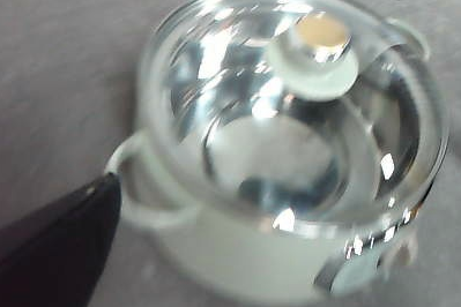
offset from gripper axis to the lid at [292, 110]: 0.5 centimeters to the left, then 14.0 centimeters down
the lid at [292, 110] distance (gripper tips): 39.4 centimeters
